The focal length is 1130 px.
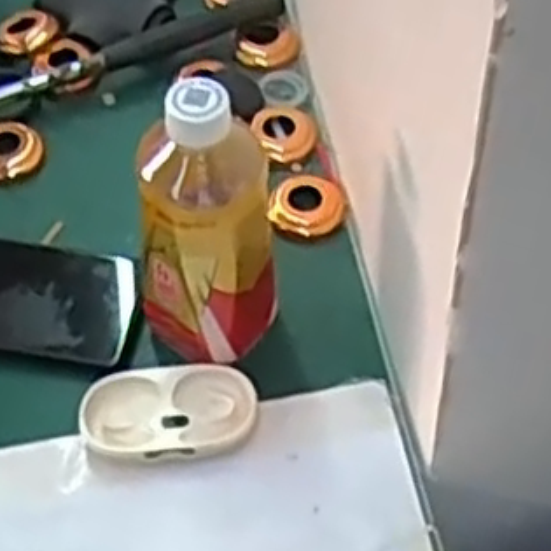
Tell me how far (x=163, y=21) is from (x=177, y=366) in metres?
0.287

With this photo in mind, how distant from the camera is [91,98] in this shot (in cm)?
80.8

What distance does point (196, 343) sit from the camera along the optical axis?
64.0cm

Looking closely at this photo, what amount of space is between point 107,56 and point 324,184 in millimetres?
183

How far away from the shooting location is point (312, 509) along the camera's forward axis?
603 millimetres

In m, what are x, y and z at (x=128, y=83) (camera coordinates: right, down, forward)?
(-0.104, -0.136, 0.804)

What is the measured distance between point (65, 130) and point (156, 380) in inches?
8.77

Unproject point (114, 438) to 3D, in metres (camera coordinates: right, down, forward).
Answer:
(-0.087, 0.088, 0.617)

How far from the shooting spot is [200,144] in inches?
21.10

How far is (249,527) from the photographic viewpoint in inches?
23.61

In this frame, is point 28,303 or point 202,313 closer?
point 202,313

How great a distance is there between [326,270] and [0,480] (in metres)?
0.232

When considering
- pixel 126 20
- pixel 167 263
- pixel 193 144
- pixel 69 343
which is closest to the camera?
pixel 193 144

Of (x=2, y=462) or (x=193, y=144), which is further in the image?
(x=2, y=462)

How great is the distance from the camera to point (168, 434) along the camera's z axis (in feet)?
2.004

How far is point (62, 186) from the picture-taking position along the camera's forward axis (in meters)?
0.752

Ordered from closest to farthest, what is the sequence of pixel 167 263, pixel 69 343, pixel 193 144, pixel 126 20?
pixel 193 144
pixel 167 263
pixel 69 343
pixel 126 20

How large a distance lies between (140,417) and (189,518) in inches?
2.49

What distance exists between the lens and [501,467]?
615 millimetres

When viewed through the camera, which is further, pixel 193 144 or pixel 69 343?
pixel 69 343

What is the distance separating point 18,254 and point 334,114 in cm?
21.6

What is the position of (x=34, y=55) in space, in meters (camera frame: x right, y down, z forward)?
(-0.171, -0.156, 0.807)

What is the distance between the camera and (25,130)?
2.480 ft
